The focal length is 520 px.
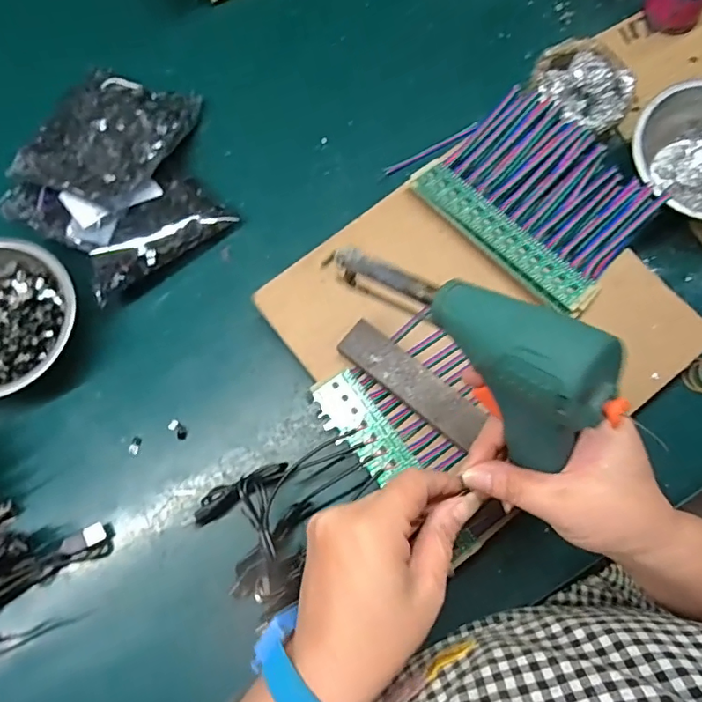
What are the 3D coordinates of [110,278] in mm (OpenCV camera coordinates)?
(-197, -58, 442)

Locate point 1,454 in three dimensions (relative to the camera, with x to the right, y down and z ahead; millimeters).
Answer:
(-282, 84, 430)

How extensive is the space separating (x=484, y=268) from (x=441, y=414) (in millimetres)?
124

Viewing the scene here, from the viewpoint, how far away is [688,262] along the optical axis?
1.452 ft

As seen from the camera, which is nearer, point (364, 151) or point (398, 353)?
point (398, 353)

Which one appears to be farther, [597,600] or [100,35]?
[100,35]

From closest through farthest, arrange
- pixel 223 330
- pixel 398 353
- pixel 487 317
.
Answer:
pixel 487 317, pixel 398 353, pixel 223 330

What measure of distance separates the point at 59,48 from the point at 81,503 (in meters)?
0.441

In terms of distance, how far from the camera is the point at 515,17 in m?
0.525

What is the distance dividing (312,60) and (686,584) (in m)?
0.527

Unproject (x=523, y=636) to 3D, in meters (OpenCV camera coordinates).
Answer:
(0.102, 0.169, 0.290)

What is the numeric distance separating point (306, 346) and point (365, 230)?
107mm

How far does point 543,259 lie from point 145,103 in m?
0.369

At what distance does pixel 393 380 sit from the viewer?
374 millimetres

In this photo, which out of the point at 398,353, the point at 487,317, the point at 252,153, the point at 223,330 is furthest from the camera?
the point at 252,153

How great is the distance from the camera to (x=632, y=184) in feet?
1.375

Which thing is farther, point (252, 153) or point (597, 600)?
point (252, 153)

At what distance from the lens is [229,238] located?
0.471 metres

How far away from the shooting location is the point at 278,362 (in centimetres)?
43.4

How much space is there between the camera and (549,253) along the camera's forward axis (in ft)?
1.311

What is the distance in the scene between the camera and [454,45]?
518 mm

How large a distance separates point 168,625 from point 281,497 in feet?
0.415

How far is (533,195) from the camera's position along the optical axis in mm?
415
